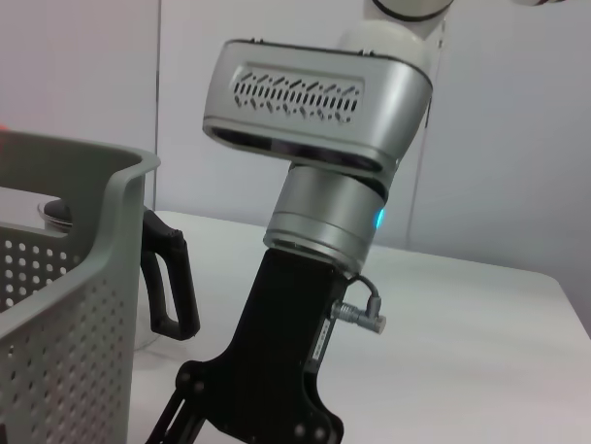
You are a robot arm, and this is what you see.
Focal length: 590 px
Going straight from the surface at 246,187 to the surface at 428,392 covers 0.467 m.
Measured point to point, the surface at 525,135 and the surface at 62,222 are 0.597 m apart.
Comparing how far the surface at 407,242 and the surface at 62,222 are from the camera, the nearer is the surface at 62,222.
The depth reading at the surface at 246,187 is 0.878 m.
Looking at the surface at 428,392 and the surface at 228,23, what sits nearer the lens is the surface at 428,392.
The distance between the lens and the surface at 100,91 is 0.865 m.
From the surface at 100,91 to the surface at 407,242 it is 0.496 m.
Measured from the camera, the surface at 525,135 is 0.790 m away.
